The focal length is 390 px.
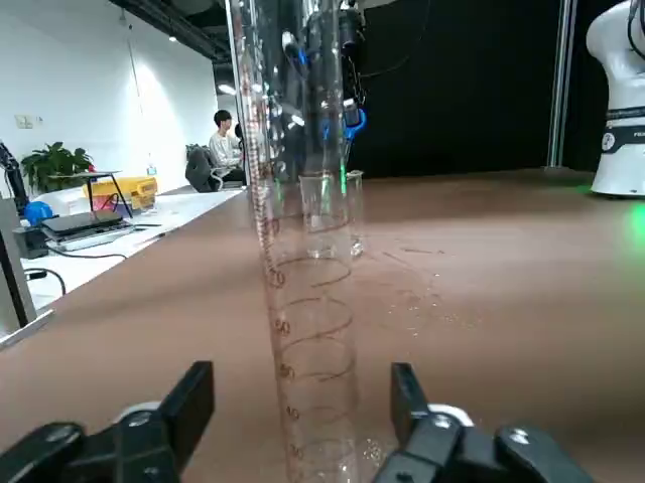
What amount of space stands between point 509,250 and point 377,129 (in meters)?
1.008

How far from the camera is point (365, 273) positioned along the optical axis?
51.1cm

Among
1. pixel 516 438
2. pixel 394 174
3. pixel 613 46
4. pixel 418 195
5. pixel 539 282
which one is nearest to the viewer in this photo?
pixel 516 438

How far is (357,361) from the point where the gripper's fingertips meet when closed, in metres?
0.171

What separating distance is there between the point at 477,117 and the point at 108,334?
4.530ft

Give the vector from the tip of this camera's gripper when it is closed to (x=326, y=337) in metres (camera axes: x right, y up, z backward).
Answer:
(0.009, 0.020, 0.022)

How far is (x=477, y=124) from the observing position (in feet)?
4.614

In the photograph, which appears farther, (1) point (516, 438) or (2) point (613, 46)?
(2) point (613, 46)

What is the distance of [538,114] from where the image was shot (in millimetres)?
1373

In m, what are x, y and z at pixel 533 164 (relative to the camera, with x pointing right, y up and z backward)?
(0.767, 0.303, -1.423)

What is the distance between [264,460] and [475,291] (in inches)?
11.57

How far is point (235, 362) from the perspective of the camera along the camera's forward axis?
0.331m

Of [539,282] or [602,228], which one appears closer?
[539,282]

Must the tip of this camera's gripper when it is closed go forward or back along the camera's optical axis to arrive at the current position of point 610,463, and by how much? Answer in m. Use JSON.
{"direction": "forward", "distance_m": 0.050}

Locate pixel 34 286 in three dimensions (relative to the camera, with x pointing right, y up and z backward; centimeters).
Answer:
(-42.6, -5.8, -57.0)

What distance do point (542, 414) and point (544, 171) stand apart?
1.298 m

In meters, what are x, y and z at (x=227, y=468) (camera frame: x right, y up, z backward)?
(-0.056, -0.128, -0.224)

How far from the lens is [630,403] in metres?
0.245

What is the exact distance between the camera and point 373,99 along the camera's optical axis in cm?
142.5

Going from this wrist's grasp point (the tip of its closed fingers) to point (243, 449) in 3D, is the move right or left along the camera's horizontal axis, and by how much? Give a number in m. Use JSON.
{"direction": "left", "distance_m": 0.041}

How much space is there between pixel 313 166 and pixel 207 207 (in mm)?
1077

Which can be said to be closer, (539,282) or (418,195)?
(539,282)

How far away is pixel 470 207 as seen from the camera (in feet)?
2.770

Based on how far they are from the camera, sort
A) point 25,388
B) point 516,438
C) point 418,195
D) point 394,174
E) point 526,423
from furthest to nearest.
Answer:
point 394,174 > point 418,195 > point 25,388 > point 526,423 > point 516,438

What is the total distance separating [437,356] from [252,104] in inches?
10.47

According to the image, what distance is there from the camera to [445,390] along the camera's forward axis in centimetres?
27.2

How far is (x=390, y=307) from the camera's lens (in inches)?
16.11
